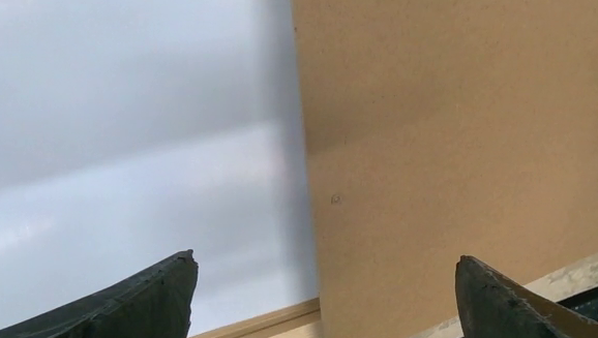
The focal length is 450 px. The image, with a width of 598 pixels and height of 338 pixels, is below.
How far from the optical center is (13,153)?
193mm

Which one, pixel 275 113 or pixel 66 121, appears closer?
pixel 66 121

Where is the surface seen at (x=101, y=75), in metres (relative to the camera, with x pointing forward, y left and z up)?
(0.191, 0.079, 0.037)

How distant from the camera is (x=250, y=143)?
0.218 metres

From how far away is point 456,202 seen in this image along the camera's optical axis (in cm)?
24.7

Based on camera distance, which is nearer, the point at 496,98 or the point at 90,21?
the point at 90,21

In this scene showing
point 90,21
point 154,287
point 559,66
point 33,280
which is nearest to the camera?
point 154,287

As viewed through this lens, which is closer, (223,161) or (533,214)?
(223,161)

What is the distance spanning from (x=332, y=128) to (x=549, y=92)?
5.38 inches

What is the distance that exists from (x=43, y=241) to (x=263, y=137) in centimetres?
10.7

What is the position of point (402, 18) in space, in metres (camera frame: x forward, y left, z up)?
(0.196, -0.047, 0.067)

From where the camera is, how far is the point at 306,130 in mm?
200

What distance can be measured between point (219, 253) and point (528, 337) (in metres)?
0.175

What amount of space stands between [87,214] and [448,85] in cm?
18.0

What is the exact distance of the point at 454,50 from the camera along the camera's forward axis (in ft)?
0.691

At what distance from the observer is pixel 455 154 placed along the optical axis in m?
0.233

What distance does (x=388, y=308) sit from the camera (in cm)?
26.0

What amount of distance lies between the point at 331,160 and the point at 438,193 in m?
0.071

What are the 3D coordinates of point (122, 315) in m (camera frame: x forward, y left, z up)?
(0.100, 0.038, -0.032)

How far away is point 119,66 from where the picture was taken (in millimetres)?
192

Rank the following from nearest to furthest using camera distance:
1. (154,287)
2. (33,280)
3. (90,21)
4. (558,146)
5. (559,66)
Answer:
(154,287) → (90,21) → (33,280) → (559,66) → (558,146)

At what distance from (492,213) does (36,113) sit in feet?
0.787

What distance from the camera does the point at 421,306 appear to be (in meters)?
0.270
